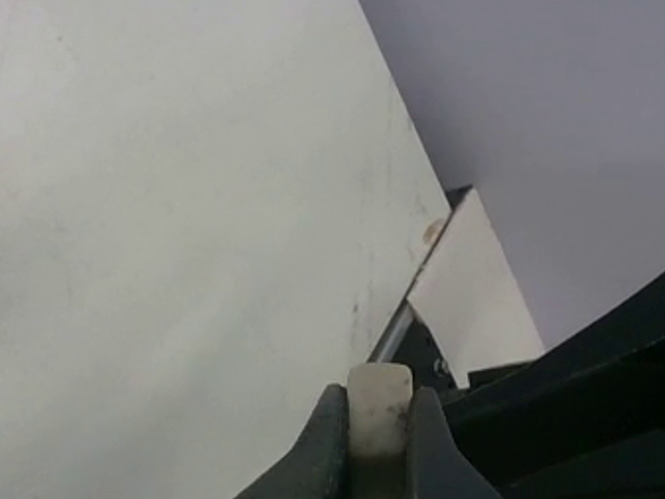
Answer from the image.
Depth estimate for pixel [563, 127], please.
65.1cm.

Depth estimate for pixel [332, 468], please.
10.2cm.

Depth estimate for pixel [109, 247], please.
35.0cm.

